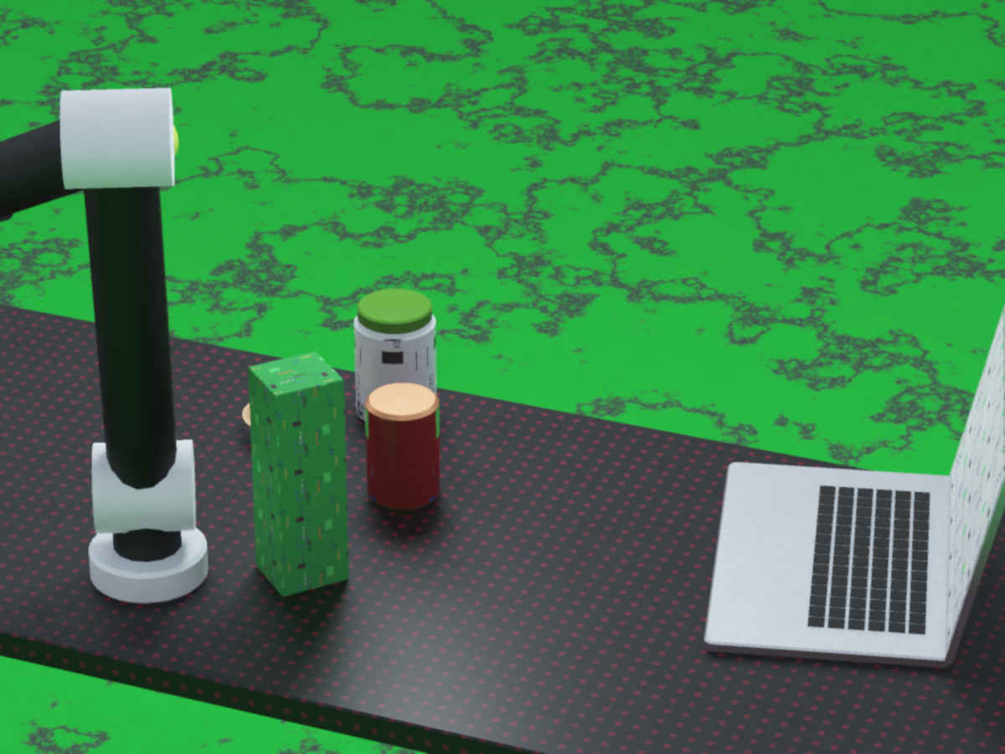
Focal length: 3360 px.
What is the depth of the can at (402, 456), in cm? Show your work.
True size: about 12.7 cm
Opposite edges: (402, 383), (402, 509)
Size in pixels = 509 - 383 = 126 px
Distance from the camera = focal length * true size / size in pixels = 3360 * 12.7 / 126 = 338.7 cm
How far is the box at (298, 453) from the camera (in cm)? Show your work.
True size: about 23.3 cm
Opposite edges: (295, 356), (304, 590)
Size in pixels = sqrt((304 - 295)^2 + (590 - 356)^2) = 234 px
Distance from the camera = focal length * true size / size in pixels = 3360 * 23.3 / 234 = 334.6 cm
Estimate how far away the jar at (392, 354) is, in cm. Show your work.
True size: about 8.4 cm
Opposite edges: (355, 355), (436, 353)
Size in pixels = sqrt((436 - 355)^2 + (355 - 353)^2) = 81 px
Distance from the camera = focal length * true size / size in pixels = 3360 * 8.4 / 81 = 348.4 cm
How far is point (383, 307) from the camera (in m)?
3.49
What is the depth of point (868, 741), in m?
3.03
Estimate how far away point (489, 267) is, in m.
5.38
